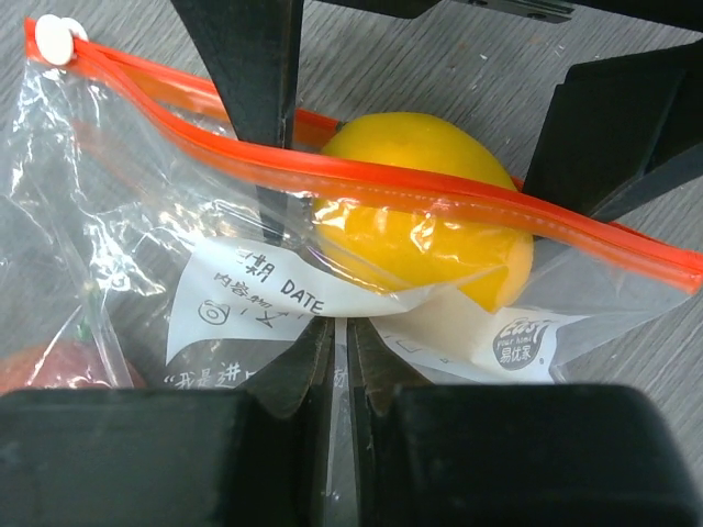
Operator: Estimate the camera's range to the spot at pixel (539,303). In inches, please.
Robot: The camera sees the spot at pixel (539,303) at a depth of 5.4 inches.
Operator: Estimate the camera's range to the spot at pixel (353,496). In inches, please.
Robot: The camera sees the spot at pixel (353,496) at a depth of 7.7 inches.
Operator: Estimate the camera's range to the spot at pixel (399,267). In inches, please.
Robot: The camera sees the spot at pixel (399,267) at a depth of 4.6 inches.
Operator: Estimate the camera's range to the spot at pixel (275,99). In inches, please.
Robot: The camera sees the spot at pixel (275,99) at a depth of 3.7 inches.
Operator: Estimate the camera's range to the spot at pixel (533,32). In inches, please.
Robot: The camera sees the spot at pixel (533,32) at a depth of 7.1 inches.
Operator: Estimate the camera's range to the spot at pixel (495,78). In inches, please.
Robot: The camera sees the spot at pixel (495,78) at a depth of 7.2 inches.
